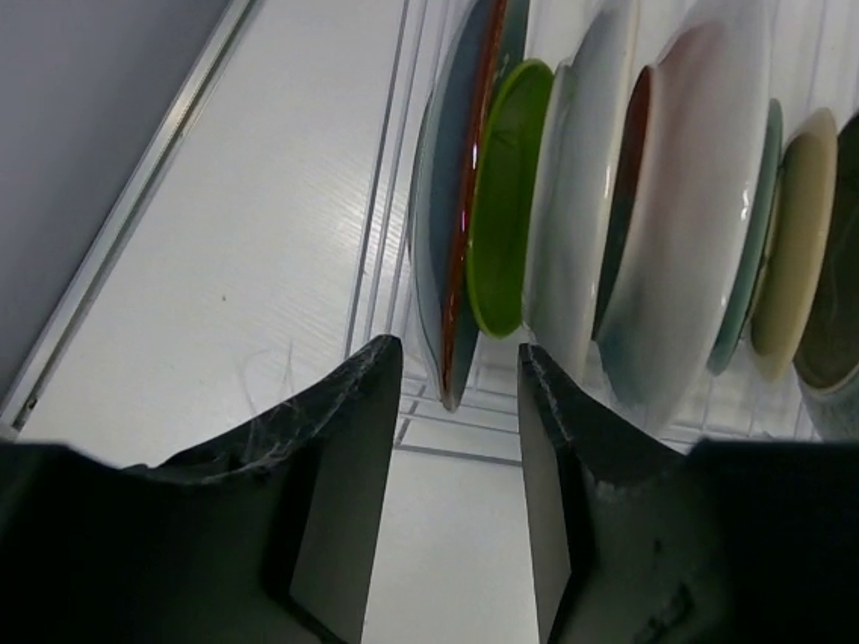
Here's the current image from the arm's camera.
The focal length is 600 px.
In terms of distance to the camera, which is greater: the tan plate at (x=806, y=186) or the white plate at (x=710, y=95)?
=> The tan plate lies farther out.
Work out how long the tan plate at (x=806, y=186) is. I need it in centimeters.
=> About 13.8 cm, I think.
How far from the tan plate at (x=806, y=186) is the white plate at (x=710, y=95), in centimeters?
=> It comes to 10.2 cm.
